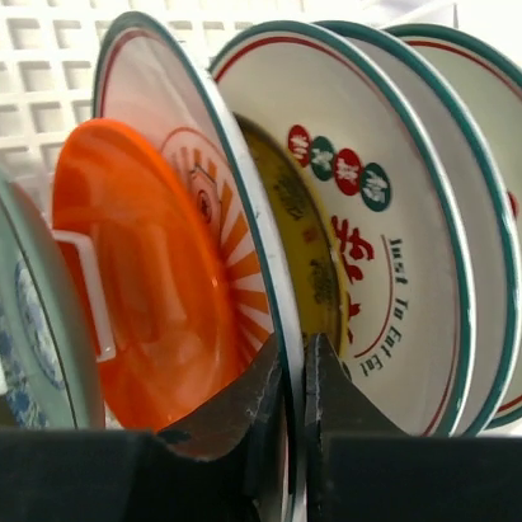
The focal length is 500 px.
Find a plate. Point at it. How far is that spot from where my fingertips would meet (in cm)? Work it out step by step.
Where the fingertips would meet: pixel (302, 347), depth: about 14.9 cm
Plate: pixel (363, 150), depth: about 18.4 cm
Ahead = object depth - fingertip depth = 18.4 - 14.9 = 3.5 cm
Right of the fingertips: about 2.1 cm
Down from the fingertips: about -6.8 cm
Straight-line distance = sqrt(ahead^2 + right^2 + down^2) = sqrt(3.5^2 + 2.1^2 + (-6.8)^2) = 7.9 cm
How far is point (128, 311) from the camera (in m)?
0.223
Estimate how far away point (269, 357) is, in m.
0.118
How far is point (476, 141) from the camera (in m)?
0.153
